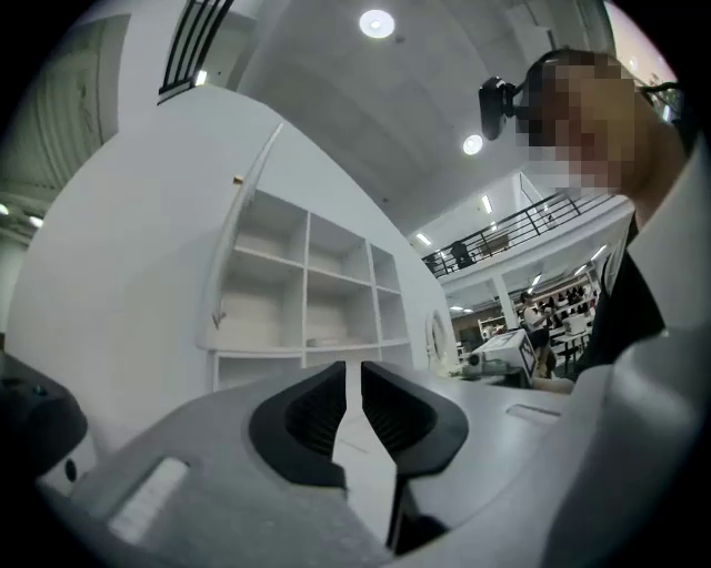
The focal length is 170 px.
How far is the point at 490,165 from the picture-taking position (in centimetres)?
351.8

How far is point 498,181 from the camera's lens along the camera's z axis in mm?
3736

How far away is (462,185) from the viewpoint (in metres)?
4.379

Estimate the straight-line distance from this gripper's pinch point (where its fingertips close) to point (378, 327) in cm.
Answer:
76.0

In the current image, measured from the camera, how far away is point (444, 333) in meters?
2.069

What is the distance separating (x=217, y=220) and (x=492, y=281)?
5.412 meters

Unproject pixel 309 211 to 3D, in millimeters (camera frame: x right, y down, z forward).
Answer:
(-222, -346, 772)

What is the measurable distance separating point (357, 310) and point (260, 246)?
63.1 centimetres

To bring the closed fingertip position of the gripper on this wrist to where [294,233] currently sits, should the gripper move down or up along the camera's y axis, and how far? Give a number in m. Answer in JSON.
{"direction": "up", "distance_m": 0.309}

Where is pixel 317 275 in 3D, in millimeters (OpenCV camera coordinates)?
(-166, -27, 731)

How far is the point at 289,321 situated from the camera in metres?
0.658

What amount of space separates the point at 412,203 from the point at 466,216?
2.042m

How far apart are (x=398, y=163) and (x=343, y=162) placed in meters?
1.589

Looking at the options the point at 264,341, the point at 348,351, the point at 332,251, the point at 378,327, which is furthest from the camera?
the point at 332,251

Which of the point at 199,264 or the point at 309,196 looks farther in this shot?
the point at 309,196

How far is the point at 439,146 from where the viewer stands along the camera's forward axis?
3.667 metres

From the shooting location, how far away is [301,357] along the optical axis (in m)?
0.526

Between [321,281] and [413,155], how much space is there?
518.1cm

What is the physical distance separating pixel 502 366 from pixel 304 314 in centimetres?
56.1

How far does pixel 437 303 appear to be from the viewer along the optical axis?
7.503 ft

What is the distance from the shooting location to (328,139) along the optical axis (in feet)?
11.634

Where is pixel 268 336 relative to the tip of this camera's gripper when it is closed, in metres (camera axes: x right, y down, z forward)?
(-0.388, 0.190, 0.561)

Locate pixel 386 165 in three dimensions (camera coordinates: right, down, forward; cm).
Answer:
(92.1, -341.2, 430.7)

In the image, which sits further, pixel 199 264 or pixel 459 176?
pixel 459 176

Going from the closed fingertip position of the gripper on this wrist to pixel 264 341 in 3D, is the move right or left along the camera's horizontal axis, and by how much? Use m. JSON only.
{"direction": "left", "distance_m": 0.397}

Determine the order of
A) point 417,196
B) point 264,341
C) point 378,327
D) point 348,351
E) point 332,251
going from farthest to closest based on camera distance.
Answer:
point 417,196 > point 332,251 > point 348,351 > point 378,327 > point 264,341

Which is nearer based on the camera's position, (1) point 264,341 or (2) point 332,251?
(1) point 264,341
